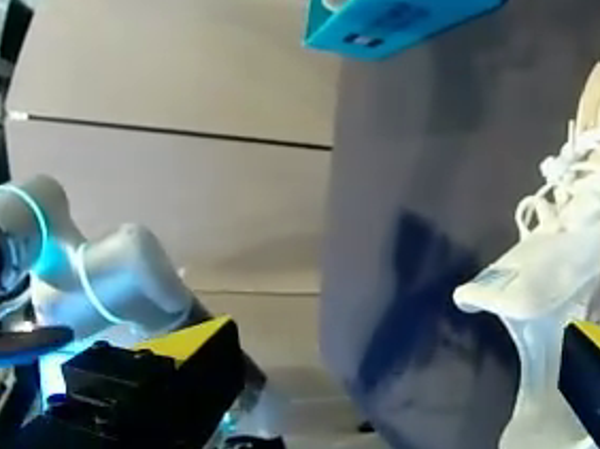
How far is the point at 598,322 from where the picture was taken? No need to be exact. 19 cm
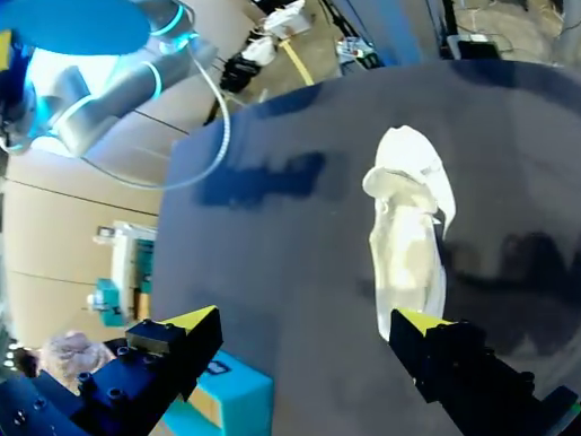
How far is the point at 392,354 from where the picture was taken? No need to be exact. 29 cm
